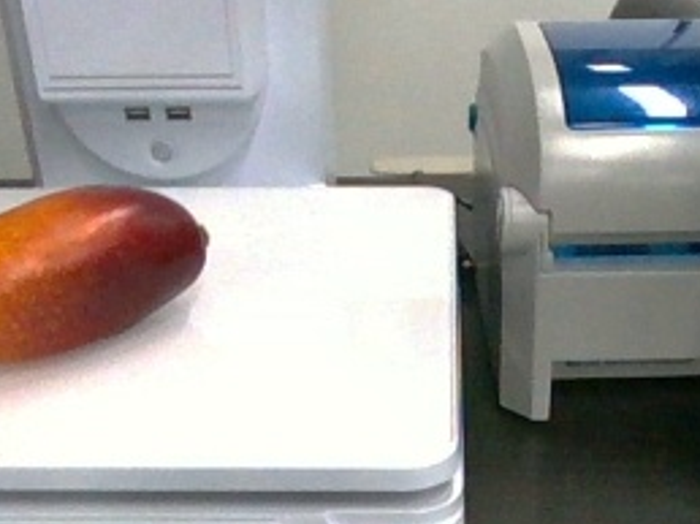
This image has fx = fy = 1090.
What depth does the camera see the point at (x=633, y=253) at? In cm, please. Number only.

51.4

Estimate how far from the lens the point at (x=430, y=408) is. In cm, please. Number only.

39.3

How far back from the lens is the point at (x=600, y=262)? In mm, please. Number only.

513

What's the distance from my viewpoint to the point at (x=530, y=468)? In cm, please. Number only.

51.2

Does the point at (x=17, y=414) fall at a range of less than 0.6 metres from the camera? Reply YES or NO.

YES

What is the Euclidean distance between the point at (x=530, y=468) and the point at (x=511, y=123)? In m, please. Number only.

0.166

